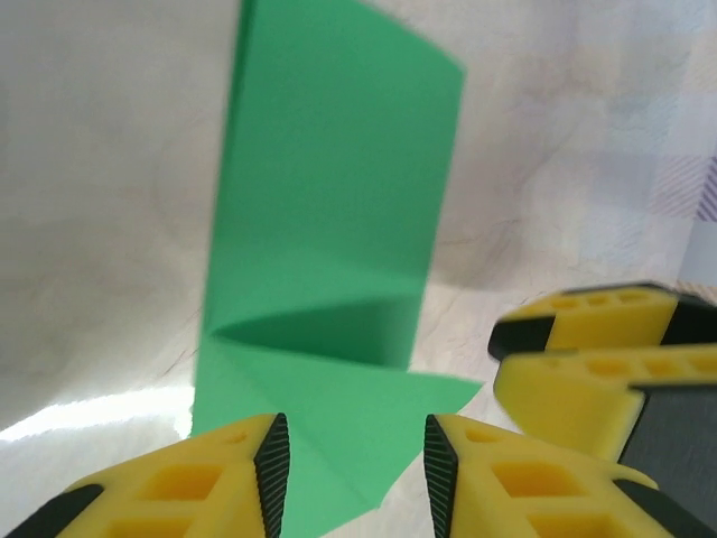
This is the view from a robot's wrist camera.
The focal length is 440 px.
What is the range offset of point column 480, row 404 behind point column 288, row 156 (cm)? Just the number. 12.3
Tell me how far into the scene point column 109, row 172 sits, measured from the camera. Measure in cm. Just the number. 9.6
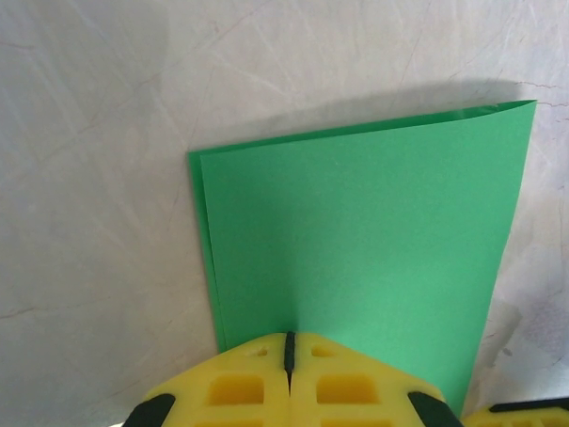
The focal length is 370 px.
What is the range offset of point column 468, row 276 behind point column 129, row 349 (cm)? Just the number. 4.0
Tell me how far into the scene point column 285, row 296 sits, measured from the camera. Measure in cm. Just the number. 7.8
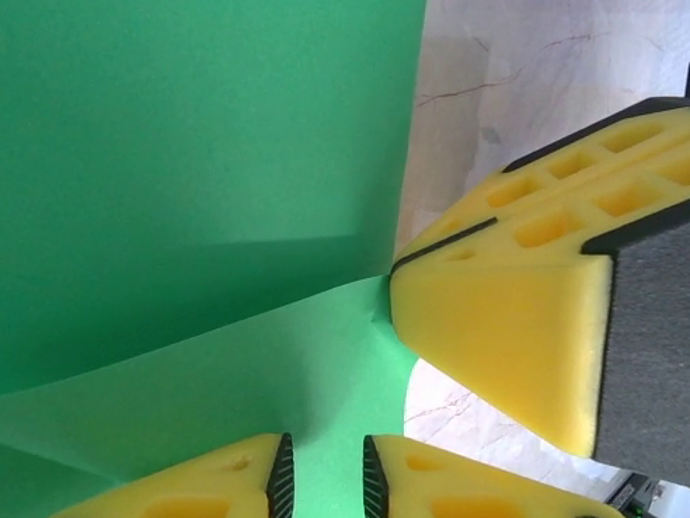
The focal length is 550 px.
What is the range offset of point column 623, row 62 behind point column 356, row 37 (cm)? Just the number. 8.1
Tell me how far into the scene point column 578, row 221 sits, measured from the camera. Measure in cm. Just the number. 8.8
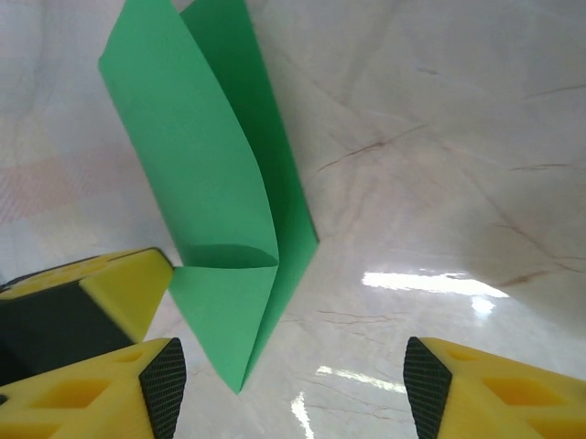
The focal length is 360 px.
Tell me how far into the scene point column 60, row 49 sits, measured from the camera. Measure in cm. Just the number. 19.8
